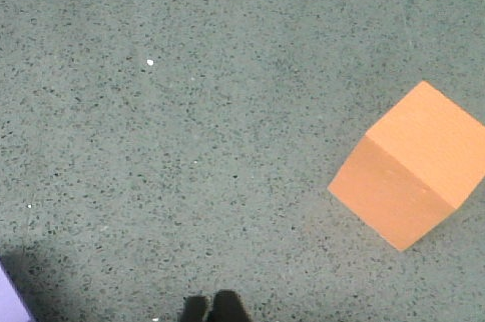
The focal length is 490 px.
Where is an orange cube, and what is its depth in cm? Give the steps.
Pixel: (421, 159)
Edges: (367, 223), (462, 109)
Span in the image = sqrt((462 - 367)^2 + (223 - 109)^2) = 148 px
True span ≈ 8.3 cm
Depth = focal length * true span / span in the image = 490 * 8.3 / 148 = 27.5 cm
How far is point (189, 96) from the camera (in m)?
0.335
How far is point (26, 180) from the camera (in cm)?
28.9
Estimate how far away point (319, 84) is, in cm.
35.7
